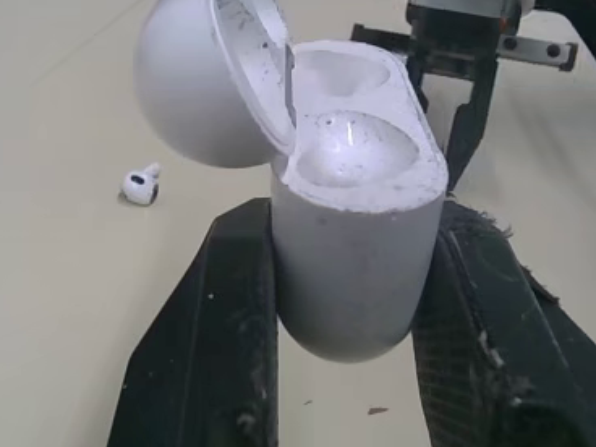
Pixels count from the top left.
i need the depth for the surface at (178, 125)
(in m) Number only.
0.071
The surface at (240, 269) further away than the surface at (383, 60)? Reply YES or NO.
NO
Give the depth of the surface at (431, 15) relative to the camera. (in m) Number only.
0.286
